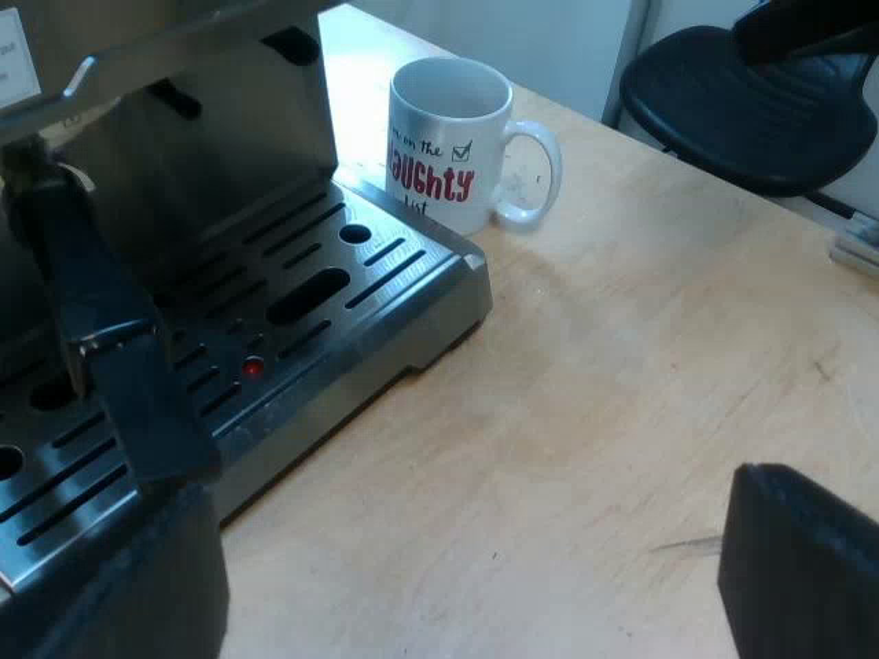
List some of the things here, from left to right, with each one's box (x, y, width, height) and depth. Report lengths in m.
1. silver espresso machine: [0, 0, 492, 610]; 0.446 m
2. white mug: [386, 58, 176, 177]; 0.513 m
3. black chair: [621, 26, 257, 170]; 1.093 m

